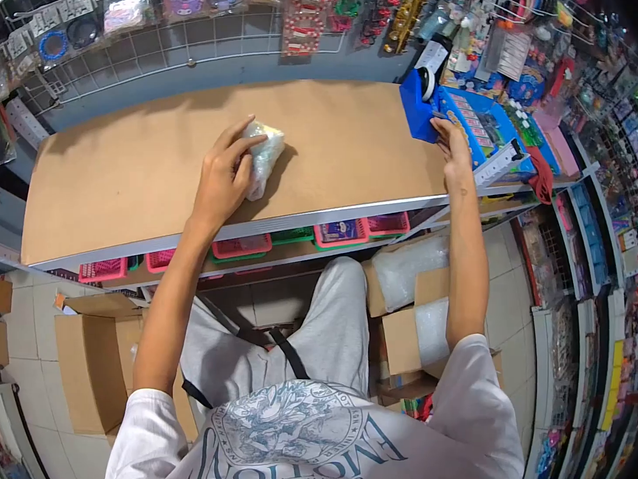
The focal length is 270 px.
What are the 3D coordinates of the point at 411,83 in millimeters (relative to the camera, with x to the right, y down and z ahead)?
(217, -340, 500)

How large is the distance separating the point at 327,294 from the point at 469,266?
0.374 m

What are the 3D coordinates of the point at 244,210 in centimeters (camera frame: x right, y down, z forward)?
(-10.7, -4.3, 38.0)

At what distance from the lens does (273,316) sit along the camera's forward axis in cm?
105.4

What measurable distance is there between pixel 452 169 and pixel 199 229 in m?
0.406

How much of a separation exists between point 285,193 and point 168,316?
0.801 feet

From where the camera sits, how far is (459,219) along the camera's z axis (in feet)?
1.284

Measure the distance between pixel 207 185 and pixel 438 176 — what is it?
0.418 metres

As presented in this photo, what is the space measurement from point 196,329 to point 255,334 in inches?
19.57

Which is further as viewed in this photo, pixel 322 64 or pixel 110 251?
pixel 322 64

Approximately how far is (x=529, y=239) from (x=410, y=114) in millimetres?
1436

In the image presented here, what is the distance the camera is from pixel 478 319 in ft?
1.098

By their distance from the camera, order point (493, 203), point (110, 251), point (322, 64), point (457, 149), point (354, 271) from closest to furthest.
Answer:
point (110, 251) → point (457, 149) → point (322, 64) → point (354, 271) → point (493, 203)

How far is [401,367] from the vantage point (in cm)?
73.7

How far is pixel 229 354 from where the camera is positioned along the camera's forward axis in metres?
0.509

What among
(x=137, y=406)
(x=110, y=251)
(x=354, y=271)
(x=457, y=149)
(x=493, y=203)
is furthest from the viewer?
(x=493, y=203)

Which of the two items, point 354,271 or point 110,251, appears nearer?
point 110,251

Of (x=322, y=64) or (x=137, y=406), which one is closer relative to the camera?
(x=137, y=406)

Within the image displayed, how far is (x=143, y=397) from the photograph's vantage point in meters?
0.232

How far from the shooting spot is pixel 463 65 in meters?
0.455

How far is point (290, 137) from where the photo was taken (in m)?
0.440

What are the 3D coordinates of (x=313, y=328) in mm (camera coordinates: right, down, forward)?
(-9, 204, 598)

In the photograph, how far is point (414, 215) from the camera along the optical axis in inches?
27.82
